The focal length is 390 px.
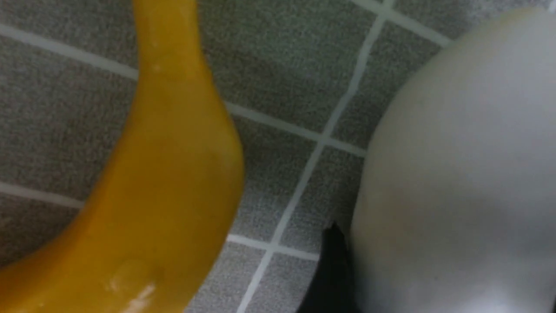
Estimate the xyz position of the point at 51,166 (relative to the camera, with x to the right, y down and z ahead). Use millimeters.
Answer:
(-60, 1, 102)

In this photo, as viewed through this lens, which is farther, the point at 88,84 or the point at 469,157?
the point at 88,84

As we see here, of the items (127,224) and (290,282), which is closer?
(127,224)

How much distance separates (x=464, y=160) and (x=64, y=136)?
0.093 metres

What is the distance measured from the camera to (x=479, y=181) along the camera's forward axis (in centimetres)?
7.2

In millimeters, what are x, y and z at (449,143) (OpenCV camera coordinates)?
(31, -4, 75)

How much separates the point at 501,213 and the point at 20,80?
4.24 inches

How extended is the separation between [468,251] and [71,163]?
0.315 feet

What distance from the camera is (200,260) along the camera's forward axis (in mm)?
88

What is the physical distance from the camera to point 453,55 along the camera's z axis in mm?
78

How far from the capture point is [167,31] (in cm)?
8.2

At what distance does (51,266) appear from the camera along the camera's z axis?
0.083 metres

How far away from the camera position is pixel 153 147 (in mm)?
81

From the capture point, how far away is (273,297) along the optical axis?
0.445ft

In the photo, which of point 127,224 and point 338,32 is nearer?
point 127,224

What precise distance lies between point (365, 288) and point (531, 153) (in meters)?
0.050

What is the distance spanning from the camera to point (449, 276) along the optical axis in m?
0.081
